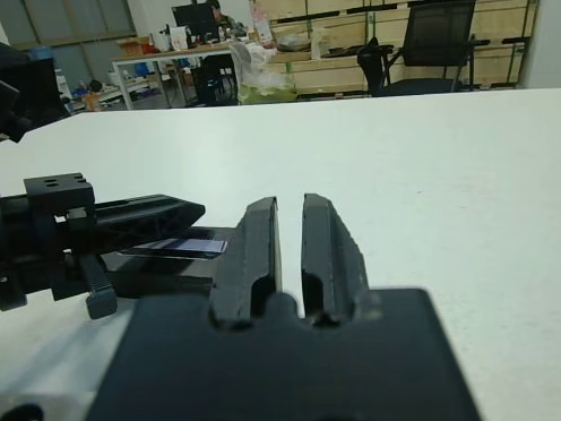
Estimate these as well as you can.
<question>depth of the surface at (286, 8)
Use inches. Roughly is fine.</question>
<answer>Estimated at 112 inches.</answer>
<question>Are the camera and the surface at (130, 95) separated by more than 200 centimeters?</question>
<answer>yes</answer>
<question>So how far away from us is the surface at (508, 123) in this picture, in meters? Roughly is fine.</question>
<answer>Its depth is about 0.43 meters.</answer>
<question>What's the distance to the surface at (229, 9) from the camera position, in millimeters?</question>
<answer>Looks like 3935 millimeters.</answer>
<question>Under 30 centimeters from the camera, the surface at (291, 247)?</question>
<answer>yes</answer>
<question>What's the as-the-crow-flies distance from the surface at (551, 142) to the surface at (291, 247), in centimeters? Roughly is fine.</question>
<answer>It comes to 33 centimeters.</answer>
